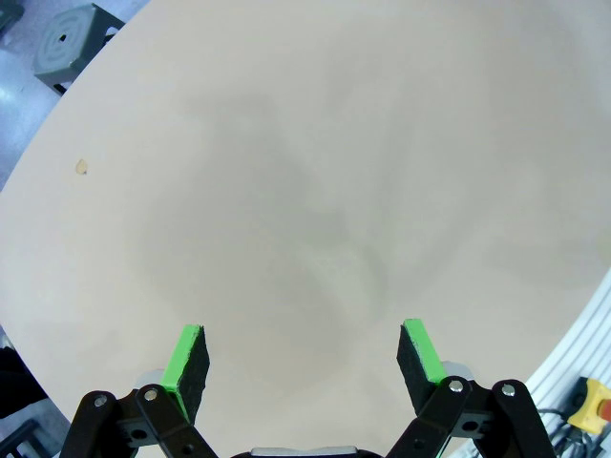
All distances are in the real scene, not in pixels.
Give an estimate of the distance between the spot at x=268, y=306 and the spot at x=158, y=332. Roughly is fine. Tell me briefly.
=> Somewhere around 115 millimetres.
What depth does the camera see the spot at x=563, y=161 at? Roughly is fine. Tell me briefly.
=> 286 millimetres.
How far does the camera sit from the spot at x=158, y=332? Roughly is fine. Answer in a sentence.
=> The spot at x=158, y=332 sits about 308 millimetres away.
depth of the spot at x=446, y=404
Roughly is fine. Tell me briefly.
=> Approximately 85 millimetres.
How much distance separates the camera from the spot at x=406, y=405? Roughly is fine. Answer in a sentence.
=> It's roughly 294 millimetres from the lens.
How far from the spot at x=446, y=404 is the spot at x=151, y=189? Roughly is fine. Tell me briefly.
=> 307 millimetres or so.
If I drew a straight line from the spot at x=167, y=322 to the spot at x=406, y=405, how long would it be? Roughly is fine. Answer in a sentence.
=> I get 242 millimetres.
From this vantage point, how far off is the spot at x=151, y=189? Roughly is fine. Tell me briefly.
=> 310 millimetres or so.
